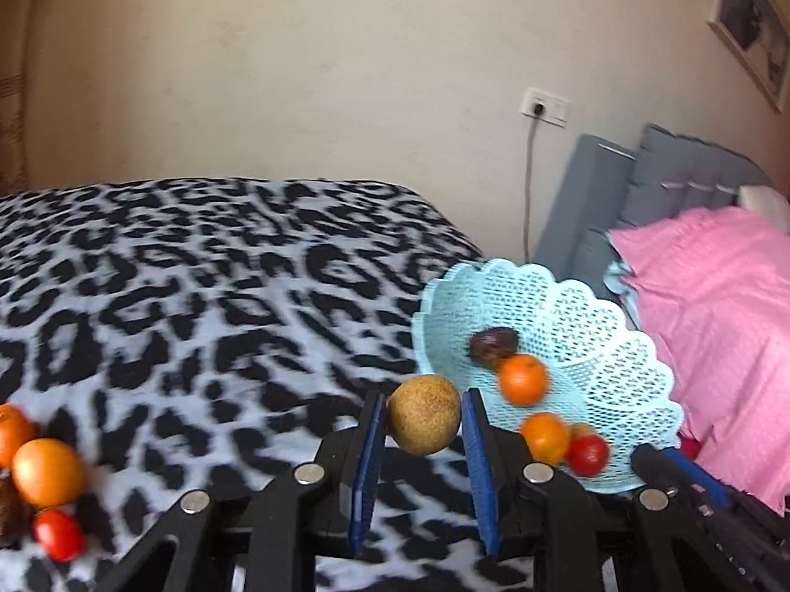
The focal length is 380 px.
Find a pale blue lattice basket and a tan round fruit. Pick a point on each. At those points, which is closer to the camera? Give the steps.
Pale blue lattice basket: pixel (609, 379), depth ≈ 30.8 cm
Tan round fruit: pixel (425, 407), depth ≈ 12.0 cm
Depths: 12.0 < 30.8
Answer: tan round fruit
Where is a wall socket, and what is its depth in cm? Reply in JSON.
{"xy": [557, 109], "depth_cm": 106.7}
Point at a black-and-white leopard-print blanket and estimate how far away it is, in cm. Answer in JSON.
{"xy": [190, 331], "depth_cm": 24.2}
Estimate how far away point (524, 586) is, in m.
0.166
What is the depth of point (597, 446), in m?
0.219
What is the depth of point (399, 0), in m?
0.746
